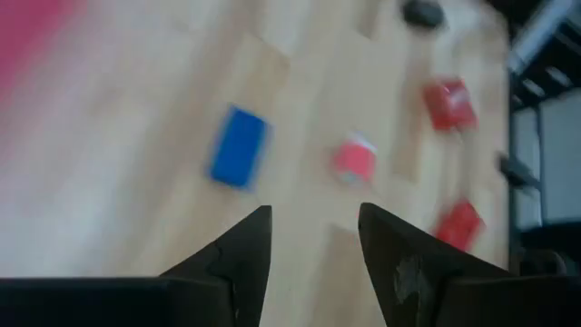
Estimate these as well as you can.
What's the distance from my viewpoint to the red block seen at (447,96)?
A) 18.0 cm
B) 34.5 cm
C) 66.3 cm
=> B
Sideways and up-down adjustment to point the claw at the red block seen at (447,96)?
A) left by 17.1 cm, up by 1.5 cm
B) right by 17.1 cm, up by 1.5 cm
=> B
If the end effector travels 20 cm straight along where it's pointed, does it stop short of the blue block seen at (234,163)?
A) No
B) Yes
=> A
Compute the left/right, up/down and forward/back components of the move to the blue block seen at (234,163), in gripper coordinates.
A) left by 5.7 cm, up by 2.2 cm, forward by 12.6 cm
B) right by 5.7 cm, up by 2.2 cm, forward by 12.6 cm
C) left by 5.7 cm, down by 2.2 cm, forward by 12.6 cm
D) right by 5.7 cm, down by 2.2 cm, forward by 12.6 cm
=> C
